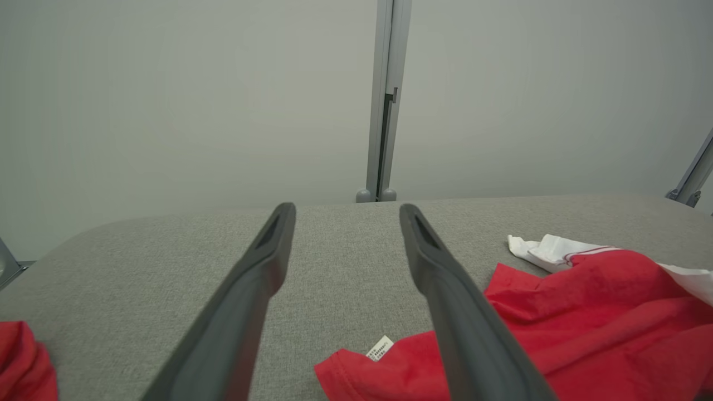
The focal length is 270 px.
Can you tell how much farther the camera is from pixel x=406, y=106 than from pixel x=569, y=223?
Approx. 25.1 centimeters

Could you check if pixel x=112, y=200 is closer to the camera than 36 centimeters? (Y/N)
N

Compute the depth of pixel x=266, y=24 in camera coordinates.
Approx. 52.8 centimeters

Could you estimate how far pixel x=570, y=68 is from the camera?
Approx. 63.5 centimeters

